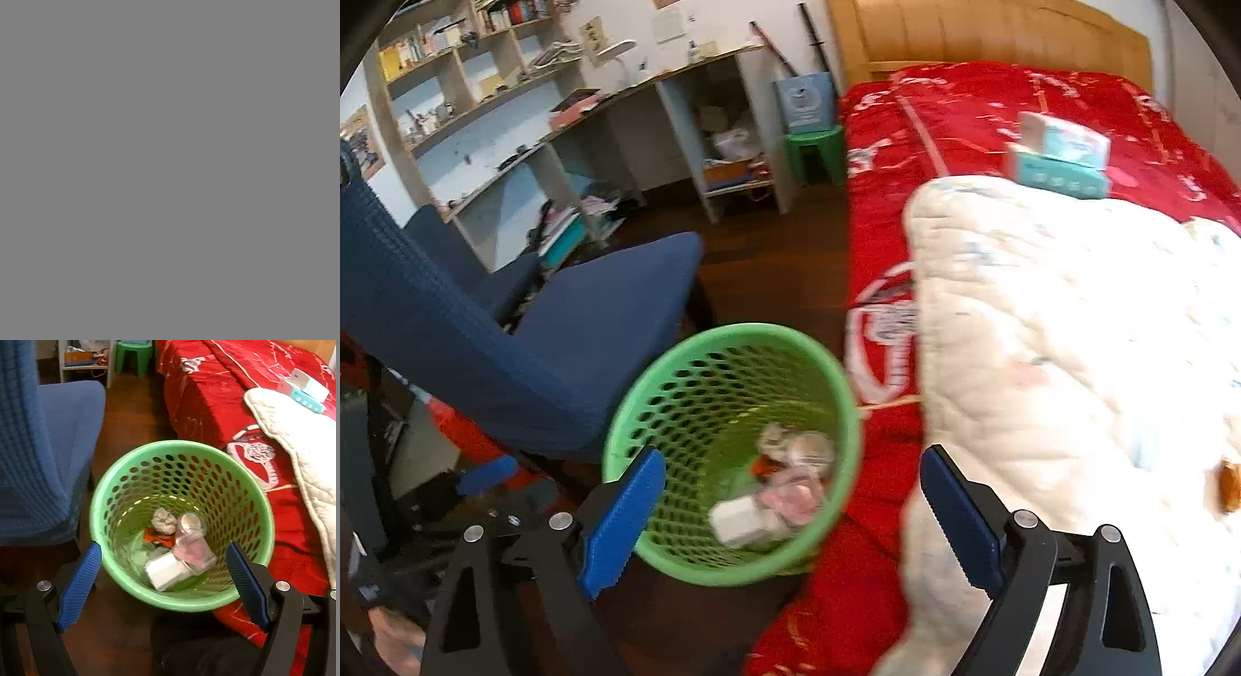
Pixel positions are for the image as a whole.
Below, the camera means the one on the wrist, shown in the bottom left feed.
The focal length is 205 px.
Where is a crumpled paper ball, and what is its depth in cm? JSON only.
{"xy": [162, 520], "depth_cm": 46.0}
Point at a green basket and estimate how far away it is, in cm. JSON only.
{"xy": [110, 489], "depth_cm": 29.2}
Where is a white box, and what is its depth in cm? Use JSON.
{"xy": [164, 570], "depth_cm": 35.3}
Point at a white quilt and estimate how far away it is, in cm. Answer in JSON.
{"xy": [328, 502], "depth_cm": 24.0}
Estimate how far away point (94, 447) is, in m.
0.358
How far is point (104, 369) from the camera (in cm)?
118.5
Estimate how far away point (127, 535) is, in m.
0.458
